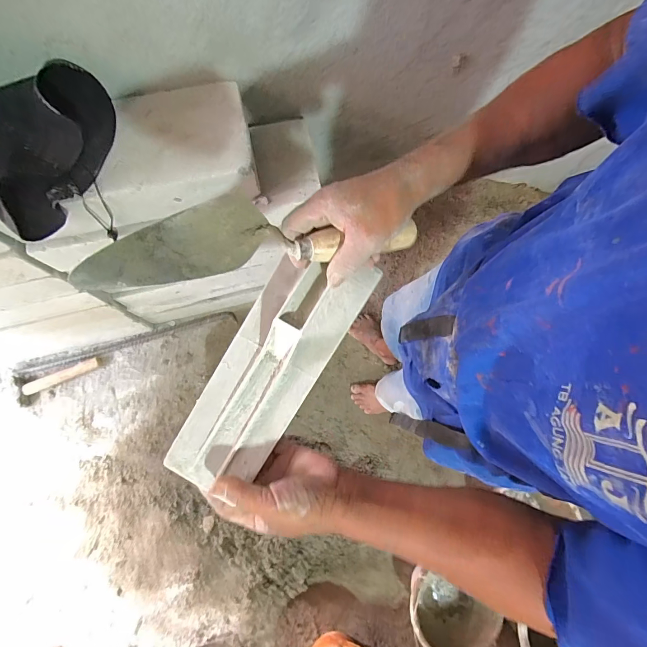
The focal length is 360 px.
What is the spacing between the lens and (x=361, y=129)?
92.2 cm

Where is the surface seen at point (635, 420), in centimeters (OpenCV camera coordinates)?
(16.3, 5.1, 18.8)

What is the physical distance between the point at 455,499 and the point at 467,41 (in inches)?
33.02

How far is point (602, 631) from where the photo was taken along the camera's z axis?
0.800ft

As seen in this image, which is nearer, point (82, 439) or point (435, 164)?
point (435, 164)

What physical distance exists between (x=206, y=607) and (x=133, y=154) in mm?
1239

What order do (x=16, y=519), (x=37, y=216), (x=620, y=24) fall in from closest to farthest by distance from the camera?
(x=620, y=24), (x=37, y=216), (x=16, y=519)

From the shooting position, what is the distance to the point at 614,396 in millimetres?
202

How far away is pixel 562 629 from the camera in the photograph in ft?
0.89

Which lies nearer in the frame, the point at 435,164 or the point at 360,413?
the point at 435,164

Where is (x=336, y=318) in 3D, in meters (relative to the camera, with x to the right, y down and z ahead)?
(0.015, -0.005, 0.410)

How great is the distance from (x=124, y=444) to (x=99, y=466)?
10.0 cm

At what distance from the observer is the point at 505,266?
314 millimetres

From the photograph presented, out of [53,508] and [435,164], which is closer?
[435,164]

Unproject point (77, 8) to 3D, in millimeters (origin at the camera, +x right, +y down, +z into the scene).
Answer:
(-358, -459, 526)

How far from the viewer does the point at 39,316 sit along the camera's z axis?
3.068 feet

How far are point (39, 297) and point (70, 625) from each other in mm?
1007

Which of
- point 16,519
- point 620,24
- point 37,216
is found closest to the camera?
point 620,24

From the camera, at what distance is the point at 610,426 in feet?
0.66

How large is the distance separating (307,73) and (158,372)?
1.01 metres

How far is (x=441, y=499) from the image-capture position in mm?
345

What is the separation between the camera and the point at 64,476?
1169 mm

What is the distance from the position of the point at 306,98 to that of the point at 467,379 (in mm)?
710
